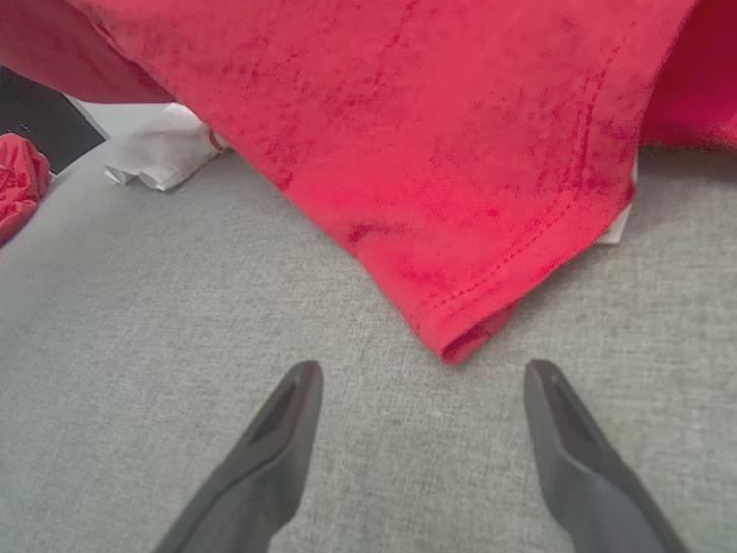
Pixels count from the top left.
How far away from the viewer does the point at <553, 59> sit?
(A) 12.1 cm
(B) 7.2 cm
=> A
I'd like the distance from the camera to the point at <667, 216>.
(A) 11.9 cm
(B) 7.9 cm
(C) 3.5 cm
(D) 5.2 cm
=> A
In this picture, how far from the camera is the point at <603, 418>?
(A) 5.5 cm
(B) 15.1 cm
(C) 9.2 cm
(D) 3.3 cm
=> C
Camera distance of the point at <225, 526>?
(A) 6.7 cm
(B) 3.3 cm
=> A
